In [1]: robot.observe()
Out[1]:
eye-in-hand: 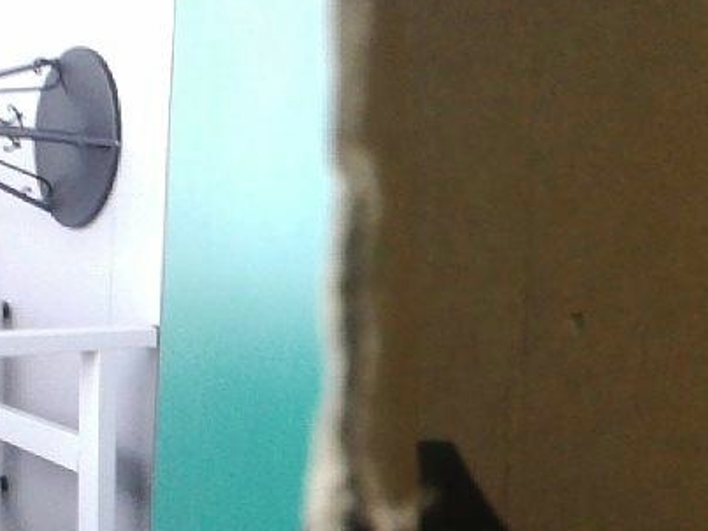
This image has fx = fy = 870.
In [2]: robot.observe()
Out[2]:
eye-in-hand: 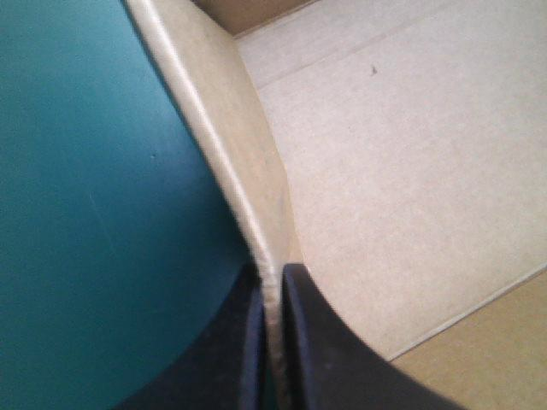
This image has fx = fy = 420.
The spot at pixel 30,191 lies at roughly 0.2 m from the camera.
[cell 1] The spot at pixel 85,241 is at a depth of 2.7 m.
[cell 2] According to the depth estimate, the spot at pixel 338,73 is 0.3 m from the camera.
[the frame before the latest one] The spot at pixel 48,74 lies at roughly 2.8 m from the camera.
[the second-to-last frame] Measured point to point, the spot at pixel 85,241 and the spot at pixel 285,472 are 2.3 m apart.
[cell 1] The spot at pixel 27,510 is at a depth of 2.9 m.
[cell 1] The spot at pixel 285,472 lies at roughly 0.5 m from the camera.
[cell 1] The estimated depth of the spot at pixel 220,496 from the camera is 0.6 m.
